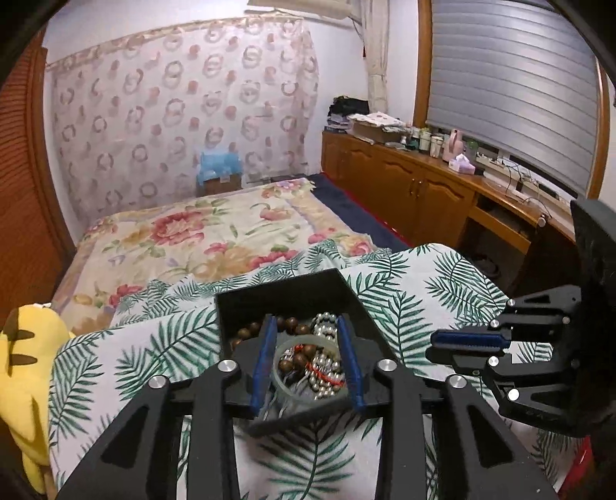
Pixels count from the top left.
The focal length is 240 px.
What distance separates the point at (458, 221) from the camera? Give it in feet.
3.7
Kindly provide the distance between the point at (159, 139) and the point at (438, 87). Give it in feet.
7.3
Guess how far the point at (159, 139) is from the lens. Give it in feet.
4.6
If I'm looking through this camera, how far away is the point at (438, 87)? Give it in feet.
4.1
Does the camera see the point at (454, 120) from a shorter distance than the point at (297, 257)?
No
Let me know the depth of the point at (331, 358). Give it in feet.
0.7
